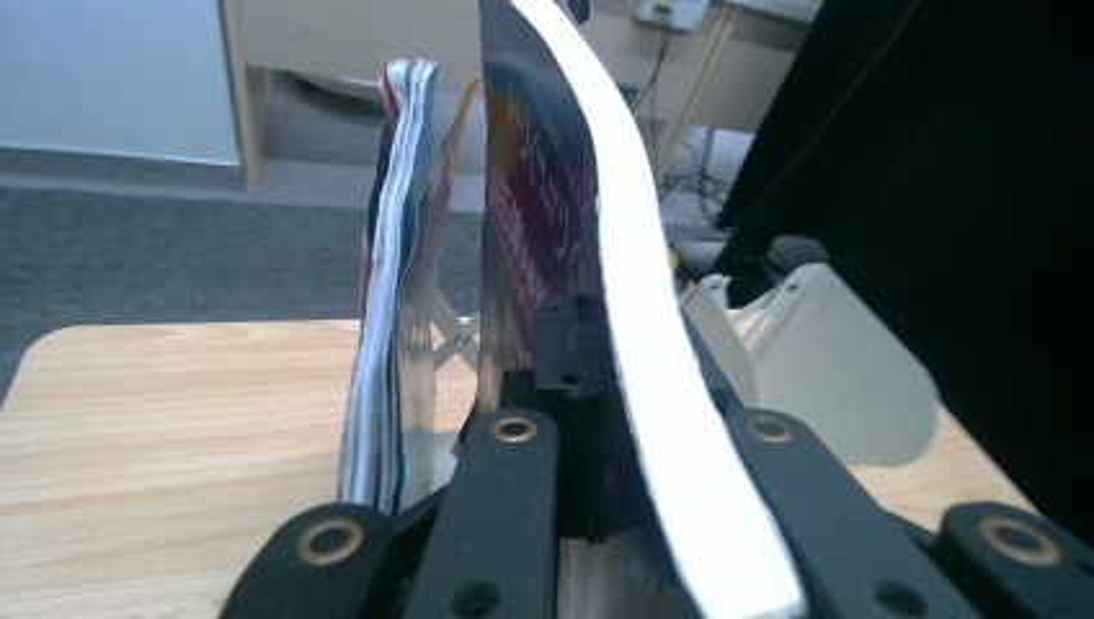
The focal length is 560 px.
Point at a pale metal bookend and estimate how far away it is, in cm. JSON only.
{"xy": [814, 364], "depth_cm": 40.8}
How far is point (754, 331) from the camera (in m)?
0.44
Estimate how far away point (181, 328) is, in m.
0.42
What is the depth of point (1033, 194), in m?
1.09
